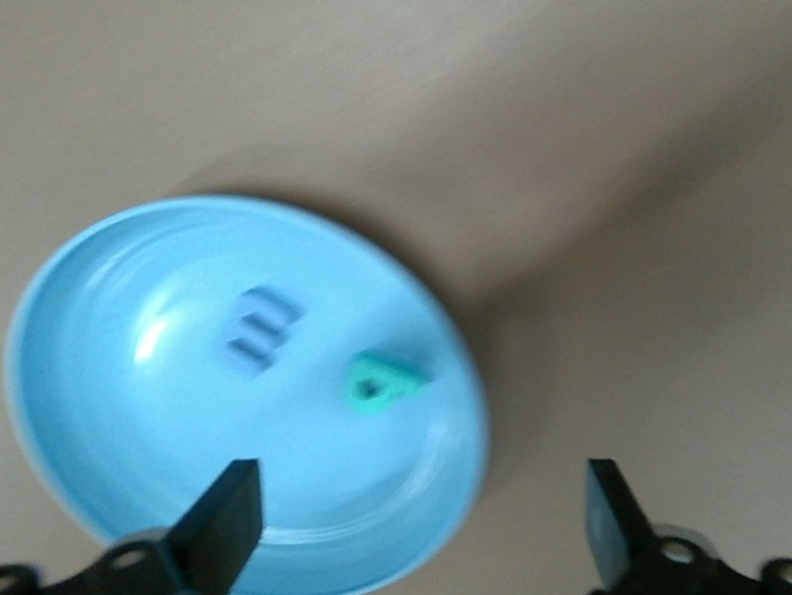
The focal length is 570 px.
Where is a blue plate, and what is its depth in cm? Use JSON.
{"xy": [108, 400], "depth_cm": 25.2}
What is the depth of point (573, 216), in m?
0.221
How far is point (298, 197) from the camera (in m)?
0.226
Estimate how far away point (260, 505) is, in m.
0.151
